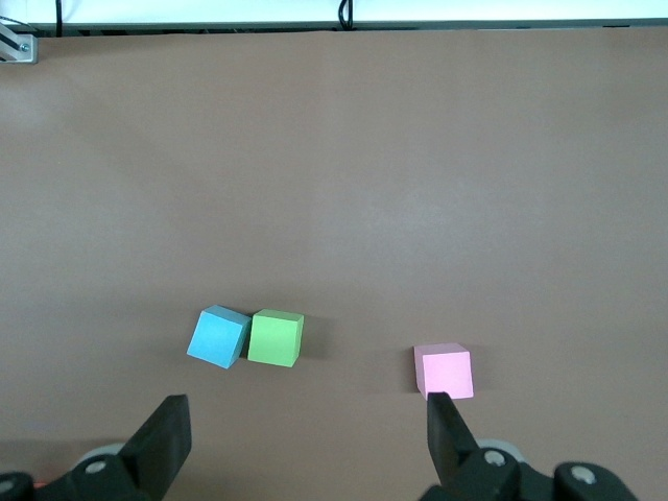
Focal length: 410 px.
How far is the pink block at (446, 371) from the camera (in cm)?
53.4
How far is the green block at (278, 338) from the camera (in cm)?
53.6
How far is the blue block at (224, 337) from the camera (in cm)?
53.6
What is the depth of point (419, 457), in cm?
58.1
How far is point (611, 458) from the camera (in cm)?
57.3
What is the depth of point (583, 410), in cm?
57.5
